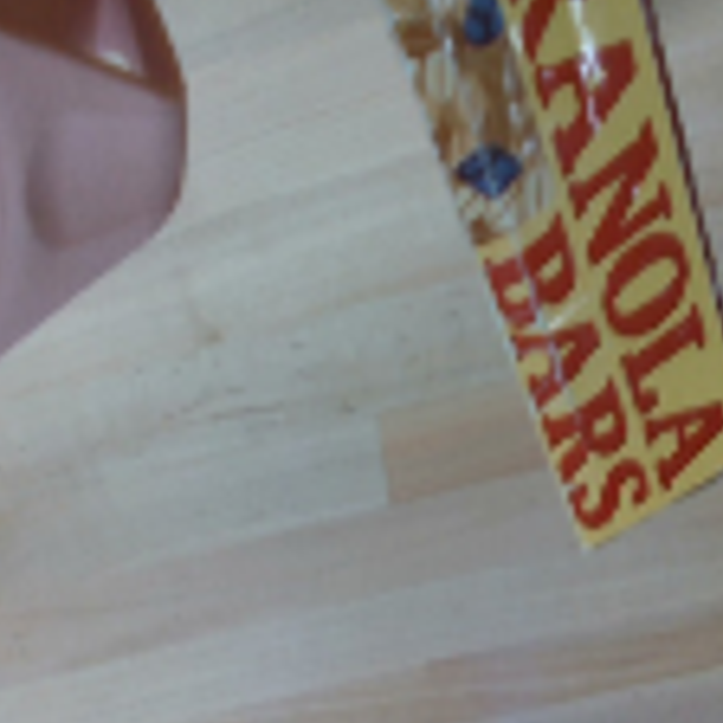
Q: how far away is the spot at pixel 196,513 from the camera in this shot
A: 32.1 cm
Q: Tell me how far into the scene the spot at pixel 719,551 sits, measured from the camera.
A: 34.6 cm
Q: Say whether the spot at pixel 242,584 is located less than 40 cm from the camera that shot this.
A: Yes
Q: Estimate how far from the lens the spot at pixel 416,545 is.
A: 33.4 cm
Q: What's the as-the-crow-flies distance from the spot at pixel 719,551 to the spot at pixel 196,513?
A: 22.1 cm
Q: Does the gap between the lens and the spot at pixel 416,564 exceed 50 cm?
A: No
